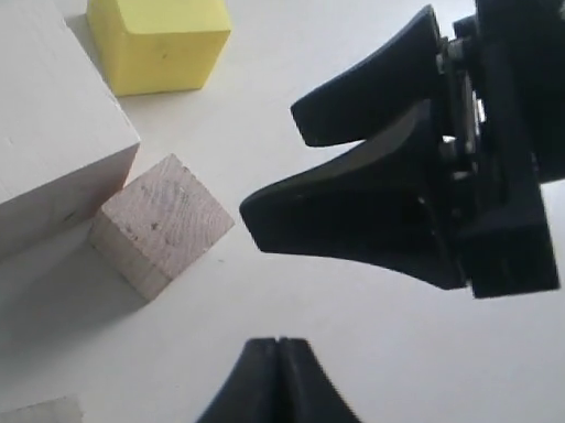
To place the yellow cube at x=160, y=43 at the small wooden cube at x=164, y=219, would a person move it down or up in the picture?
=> Down
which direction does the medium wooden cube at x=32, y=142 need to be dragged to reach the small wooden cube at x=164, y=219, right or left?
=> Right
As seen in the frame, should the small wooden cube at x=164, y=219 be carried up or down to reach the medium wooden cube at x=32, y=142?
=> Up
